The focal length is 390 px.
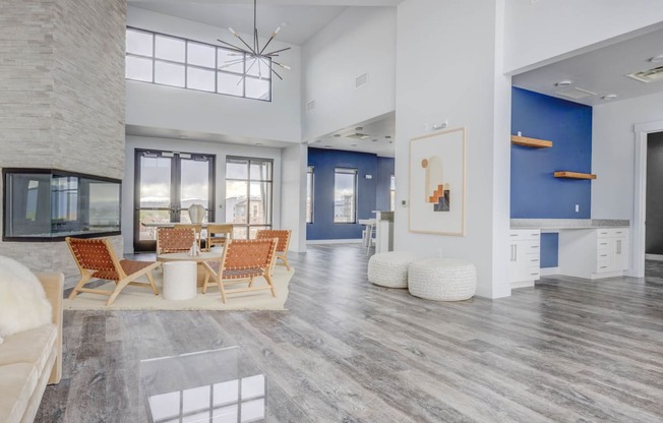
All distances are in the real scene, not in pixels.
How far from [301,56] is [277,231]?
19.1ft

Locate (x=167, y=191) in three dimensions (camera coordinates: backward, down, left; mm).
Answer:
(-9961, -507, 4197)

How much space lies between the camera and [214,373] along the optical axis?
2.54 m

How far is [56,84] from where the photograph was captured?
17.4 feet

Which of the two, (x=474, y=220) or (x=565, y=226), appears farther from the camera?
(x=565, y=226)

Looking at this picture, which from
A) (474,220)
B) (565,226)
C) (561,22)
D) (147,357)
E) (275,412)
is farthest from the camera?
(565,226)

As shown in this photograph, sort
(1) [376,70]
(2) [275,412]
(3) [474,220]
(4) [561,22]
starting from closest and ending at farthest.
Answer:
1. (2) [275,412]
2. (4) [561,22]
3. (3) [474,220]
4. (1) [376,70]

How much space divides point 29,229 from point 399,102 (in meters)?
5.84

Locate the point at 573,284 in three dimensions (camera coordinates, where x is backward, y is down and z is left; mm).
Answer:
(-6066, 1132, -3759)

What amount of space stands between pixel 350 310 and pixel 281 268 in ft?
10.3

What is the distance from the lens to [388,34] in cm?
729

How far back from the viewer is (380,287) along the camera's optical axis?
561 cm

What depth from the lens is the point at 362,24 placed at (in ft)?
26.5

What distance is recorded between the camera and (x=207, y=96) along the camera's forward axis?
9.34m

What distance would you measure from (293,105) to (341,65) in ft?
6.73

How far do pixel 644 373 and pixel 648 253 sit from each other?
9441 mm

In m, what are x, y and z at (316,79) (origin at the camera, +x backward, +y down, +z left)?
(-9.80, -3.31, 0.37)

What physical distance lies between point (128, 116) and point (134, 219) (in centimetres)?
256

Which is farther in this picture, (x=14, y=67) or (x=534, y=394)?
(x=14, y=67)

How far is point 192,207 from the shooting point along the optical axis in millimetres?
7684

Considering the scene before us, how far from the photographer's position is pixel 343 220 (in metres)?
13.4

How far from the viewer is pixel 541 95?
635 cm

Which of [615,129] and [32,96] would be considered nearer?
[32,96]
